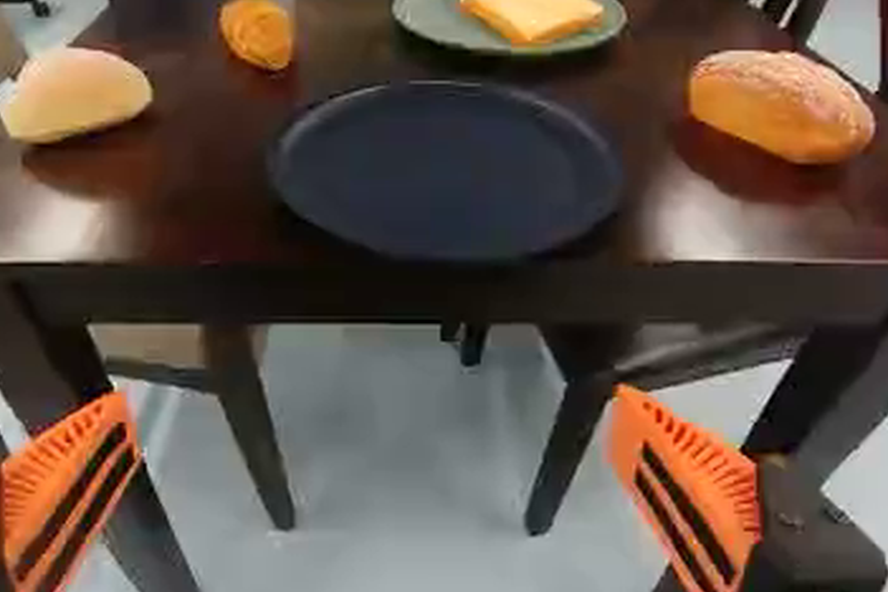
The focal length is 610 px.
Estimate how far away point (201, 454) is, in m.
1.07
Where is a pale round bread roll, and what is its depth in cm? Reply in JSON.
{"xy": [77, 94], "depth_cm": 46.5}
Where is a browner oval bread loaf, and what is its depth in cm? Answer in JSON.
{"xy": [780, 107], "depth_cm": 44.6}
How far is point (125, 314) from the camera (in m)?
0.41
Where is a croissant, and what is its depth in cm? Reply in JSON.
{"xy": [259, 34], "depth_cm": 58.5}
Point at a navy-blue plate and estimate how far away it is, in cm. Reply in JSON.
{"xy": [446, 175], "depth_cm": 43.9}
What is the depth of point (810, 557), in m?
0.11
